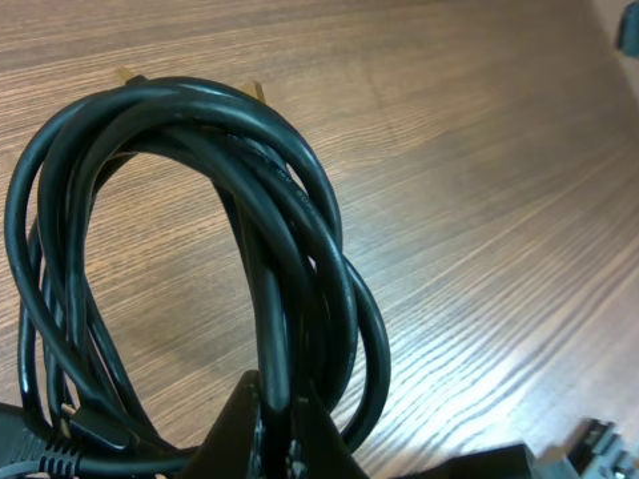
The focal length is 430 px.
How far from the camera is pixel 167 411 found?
0.272 meters

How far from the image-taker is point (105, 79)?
293 millimetres

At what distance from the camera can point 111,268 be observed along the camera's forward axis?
0.891ft

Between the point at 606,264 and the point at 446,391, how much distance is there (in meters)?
0.300

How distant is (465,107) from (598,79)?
0.283 m

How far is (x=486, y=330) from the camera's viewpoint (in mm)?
429

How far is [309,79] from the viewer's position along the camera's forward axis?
1.255 feet

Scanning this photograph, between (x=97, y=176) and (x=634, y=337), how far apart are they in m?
0.633

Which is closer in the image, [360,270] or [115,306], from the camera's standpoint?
[115,306]

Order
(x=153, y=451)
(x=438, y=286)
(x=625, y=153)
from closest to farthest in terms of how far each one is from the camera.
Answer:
(x=153, y=451) → (x=438, y=286) → (x=625, y=153)

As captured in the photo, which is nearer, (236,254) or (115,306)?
(115,306)

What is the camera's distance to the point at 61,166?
0.099m

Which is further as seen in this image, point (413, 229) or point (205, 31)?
point (413, 229)

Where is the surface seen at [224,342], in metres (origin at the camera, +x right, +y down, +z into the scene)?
(-0.068, 0.073, 0.300)

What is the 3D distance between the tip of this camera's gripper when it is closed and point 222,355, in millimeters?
216

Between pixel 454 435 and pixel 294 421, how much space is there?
0.367m

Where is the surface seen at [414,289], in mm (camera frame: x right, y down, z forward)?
(84, 45, 395)

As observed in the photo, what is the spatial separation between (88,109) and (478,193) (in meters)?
0.423

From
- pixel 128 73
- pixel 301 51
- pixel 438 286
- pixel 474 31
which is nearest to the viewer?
pixel 128 73

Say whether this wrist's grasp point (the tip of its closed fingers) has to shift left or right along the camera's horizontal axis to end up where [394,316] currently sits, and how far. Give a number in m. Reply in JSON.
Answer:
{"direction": "right", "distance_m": 0.073}

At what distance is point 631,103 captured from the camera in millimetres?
661

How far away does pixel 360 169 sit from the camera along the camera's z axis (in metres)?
0.391

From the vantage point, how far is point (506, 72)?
527 millimetres

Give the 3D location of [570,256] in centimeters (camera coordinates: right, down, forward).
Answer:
(28.4, 1.9, 51.7)

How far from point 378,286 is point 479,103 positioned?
256 millimetres

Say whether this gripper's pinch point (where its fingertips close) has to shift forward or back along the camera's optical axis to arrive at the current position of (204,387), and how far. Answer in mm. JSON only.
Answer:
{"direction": "forward", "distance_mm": 192}

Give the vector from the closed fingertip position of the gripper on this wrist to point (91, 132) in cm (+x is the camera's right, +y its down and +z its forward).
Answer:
(-4.5, -6.0, 0.5)
